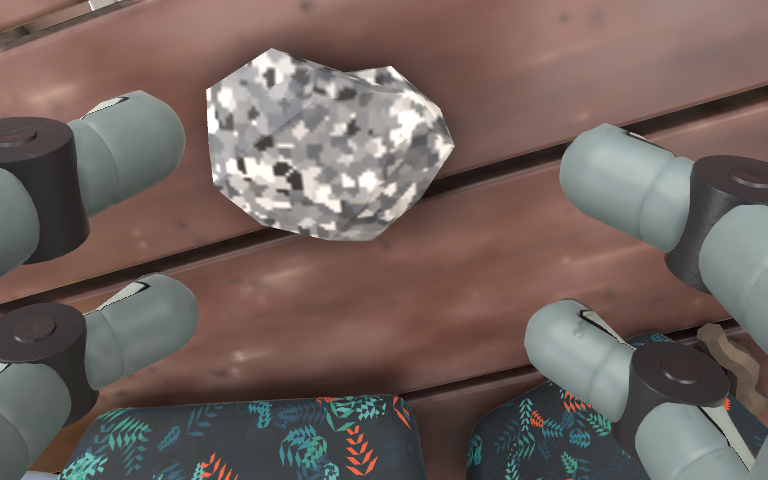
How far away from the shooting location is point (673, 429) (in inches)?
4.40

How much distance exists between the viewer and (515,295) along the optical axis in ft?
0.767

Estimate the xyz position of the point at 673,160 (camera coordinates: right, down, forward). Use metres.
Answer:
(0.044, -0.012, 0.108)

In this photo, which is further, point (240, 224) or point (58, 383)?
point (240, 224)

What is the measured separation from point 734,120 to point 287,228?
13.2cm

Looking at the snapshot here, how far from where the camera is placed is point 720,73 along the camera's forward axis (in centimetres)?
19.3

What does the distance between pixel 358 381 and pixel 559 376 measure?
133 millimetres

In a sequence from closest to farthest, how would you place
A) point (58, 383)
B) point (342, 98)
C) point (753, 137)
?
point (58, 383) → point (342, 98) → point (753, 137)

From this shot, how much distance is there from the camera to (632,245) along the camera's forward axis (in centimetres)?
22.3

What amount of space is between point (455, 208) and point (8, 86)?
0.442ft

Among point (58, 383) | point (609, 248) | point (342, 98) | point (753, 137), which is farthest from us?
point (609, 248)

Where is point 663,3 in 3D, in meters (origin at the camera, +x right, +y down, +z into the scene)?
(0.073, -0.062, 0.184)

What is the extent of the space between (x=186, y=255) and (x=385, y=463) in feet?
0.311

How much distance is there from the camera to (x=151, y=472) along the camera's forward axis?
231mm

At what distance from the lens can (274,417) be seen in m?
0.239

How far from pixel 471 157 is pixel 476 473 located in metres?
0.110

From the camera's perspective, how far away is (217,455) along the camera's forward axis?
0.758ft

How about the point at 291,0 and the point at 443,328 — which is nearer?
the point at 291,0

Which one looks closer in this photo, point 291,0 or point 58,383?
point 58,383

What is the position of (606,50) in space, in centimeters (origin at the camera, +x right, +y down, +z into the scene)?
(6.0, -5.1, 19.1)

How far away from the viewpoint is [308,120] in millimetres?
183

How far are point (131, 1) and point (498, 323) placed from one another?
5.92 inches

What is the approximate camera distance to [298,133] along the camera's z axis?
18.5 centimetres
